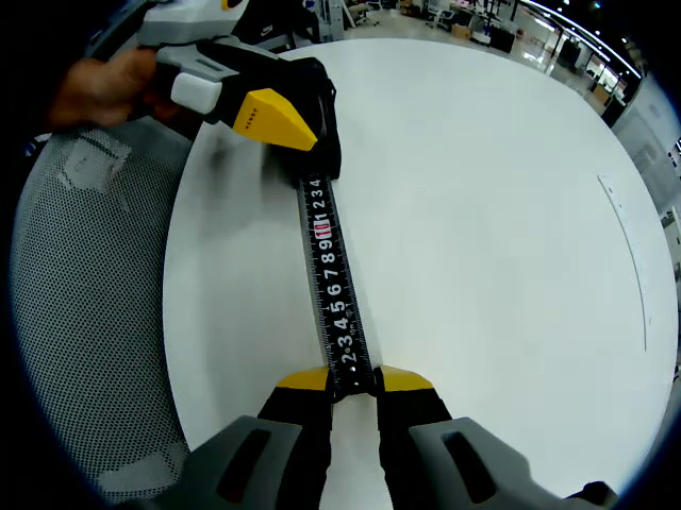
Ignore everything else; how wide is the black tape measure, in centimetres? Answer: Roughly 2.3 cm.
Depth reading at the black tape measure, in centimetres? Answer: Roughly 12.5 cm.
